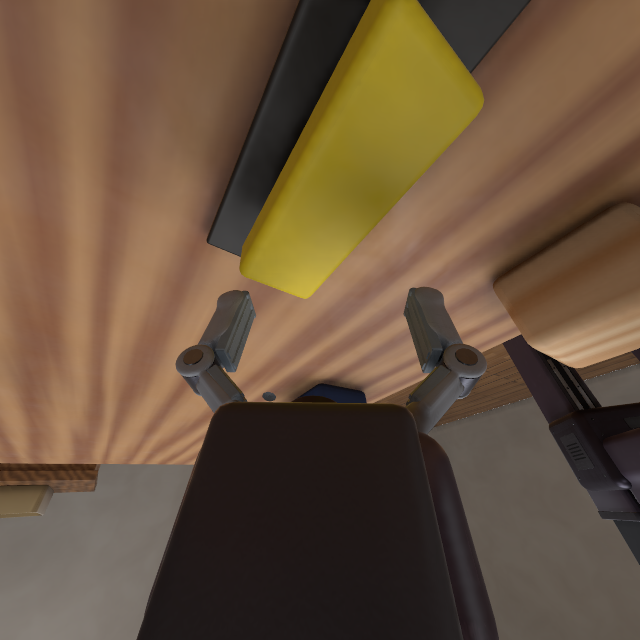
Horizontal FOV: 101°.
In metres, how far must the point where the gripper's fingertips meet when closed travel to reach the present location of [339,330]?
0.117

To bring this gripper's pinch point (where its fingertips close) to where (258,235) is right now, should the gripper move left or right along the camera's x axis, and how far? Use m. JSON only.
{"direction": "left", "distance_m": 0.026}

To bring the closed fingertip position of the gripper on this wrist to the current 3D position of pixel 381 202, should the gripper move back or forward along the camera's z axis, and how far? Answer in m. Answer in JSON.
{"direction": "back", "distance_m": 0.035}

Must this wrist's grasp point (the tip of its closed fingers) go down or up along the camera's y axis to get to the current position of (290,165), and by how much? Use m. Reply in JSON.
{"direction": "up", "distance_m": 0.039}

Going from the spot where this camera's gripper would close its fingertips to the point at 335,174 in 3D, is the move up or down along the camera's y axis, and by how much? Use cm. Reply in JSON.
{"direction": "up", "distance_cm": 3.4}

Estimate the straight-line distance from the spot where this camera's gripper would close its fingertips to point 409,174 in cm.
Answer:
5.9

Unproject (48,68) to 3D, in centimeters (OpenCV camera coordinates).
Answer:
(-9.3, -8.6, 8.9)

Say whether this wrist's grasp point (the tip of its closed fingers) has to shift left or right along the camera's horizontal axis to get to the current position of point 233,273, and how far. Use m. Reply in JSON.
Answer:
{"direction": "left", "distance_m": 0.060}

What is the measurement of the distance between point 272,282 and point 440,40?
0.084m

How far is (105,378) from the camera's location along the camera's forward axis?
10.72 inches

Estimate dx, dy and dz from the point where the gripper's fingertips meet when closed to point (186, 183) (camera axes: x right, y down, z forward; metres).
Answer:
(-0.067, -0.056, 0.003)

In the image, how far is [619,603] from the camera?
82.54 inches

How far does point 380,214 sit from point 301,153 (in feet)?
0.104

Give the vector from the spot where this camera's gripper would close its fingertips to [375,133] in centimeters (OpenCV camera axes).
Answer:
(1.1, -4.1, -5.1)

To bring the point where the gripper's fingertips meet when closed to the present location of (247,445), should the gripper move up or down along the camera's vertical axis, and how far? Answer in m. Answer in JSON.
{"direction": "down", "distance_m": 0.026}

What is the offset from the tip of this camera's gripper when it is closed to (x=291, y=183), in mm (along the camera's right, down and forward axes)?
(-12, -33, -41)

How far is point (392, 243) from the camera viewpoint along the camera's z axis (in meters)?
0.161

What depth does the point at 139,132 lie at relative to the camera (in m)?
0.106

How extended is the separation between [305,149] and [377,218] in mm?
32

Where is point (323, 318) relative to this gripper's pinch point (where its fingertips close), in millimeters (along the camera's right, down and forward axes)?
(-1, 8, 98)
